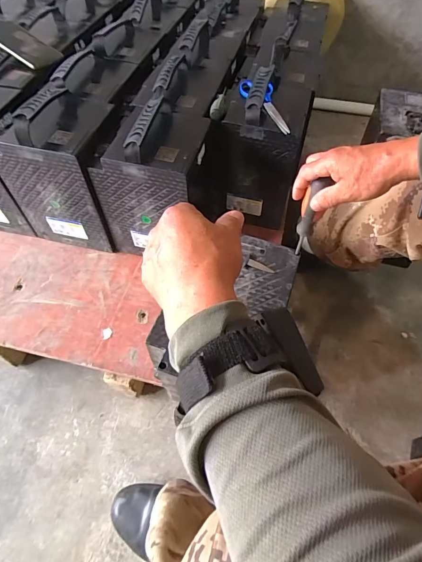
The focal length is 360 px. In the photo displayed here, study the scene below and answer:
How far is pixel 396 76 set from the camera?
3.510ft

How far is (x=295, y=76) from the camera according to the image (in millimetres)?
681

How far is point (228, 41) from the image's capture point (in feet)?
2.480

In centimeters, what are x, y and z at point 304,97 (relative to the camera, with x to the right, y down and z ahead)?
(17.8, -34.8, 63.1)

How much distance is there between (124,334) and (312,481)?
0.550 m

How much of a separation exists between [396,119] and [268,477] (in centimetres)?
70.0

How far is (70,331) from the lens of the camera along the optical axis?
0.690 metres

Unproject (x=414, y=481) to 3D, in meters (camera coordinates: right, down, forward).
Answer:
(0.147, 0.143, 0.265)

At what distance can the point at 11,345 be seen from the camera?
0.682m

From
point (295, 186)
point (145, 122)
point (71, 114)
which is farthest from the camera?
point (71, 114)

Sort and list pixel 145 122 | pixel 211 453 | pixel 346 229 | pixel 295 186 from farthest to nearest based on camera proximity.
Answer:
pixel 346 229 > pixel 145 122 > pixel 295 186 > pixel 211 453

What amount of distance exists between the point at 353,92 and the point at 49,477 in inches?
52.32

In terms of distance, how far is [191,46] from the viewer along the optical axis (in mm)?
689

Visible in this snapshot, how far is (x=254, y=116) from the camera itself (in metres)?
0.594

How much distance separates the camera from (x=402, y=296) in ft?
2.733

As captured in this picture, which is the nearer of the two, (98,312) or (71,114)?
(71,114)

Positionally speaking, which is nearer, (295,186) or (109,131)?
(295,186)

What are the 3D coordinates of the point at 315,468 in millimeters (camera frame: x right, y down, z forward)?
(52, 91, 182)

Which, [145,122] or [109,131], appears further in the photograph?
[109,131]

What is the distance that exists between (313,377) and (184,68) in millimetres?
667

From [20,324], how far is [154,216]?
325 millimetres

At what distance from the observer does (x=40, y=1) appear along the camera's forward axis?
0.922m

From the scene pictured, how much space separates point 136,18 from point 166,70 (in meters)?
0.294
